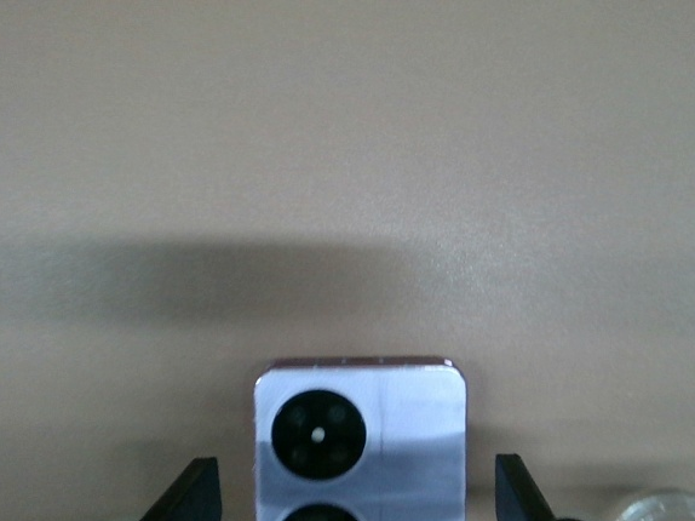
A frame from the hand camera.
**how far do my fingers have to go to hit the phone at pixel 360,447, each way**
Right by 0.1 centimeters; up by 0.6 centimeters; back by 0.1 centimeters

